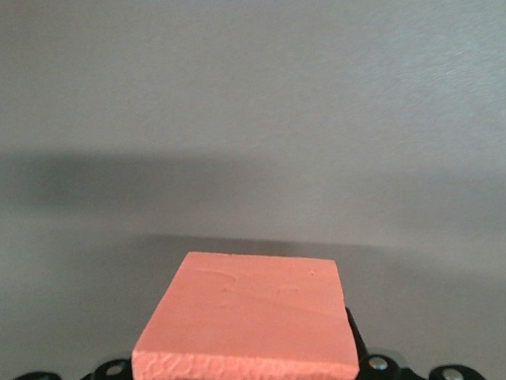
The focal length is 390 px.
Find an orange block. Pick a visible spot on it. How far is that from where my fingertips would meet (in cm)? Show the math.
Where the fingertips would meet: pixel (257, 322), depth ≈ 16.4 cm
Orange block: pixel (245, 340), depth ≈ 10.6 cm
Forward = object depth - fingertip depth = 10.6 - 16.4 = -5.8 cm
Right of the fingertips ≈ 0.1 cm
Down from the fingertips ≈ -1.6 cm
Straight-line distance = √(forward² + right² + down²) = √((-5.8)² + 0.1² + (-1.6)²) = 6.0 cm
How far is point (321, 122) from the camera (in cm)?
20.2
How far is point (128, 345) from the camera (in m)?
0.223
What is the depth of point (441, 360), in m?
0.218
